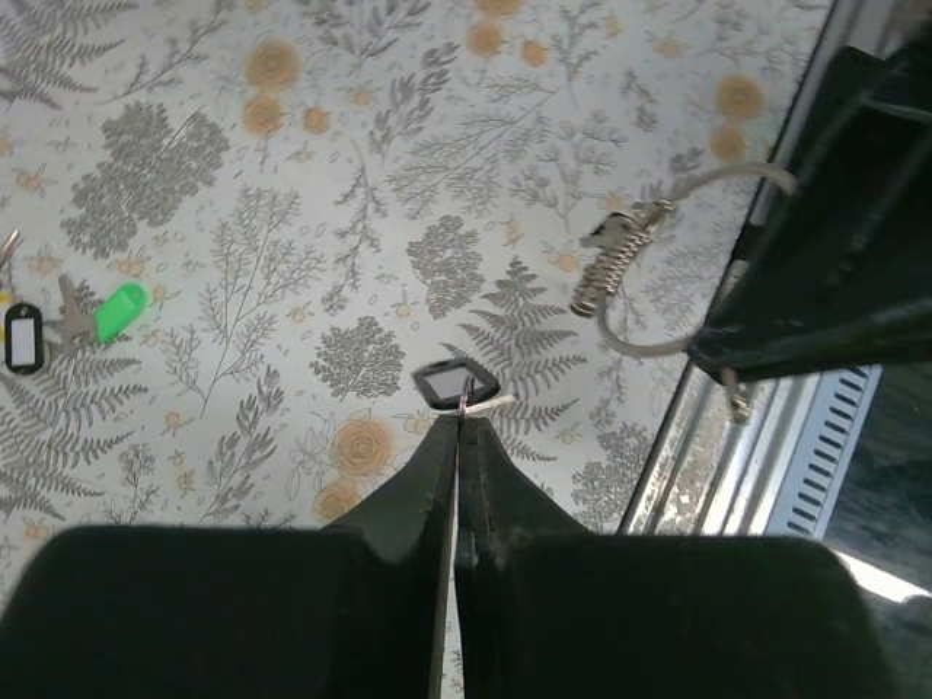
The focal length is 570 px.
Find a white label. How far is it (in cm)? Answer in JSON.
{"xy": [24, 326], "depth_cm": 36.9}
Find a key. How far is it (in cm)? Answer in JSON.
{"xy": [79, 331], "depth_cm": 37.7}
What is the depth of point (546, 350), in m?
0.40
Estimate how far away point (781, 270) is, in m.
0.16
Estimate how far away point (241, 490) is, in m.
0.37
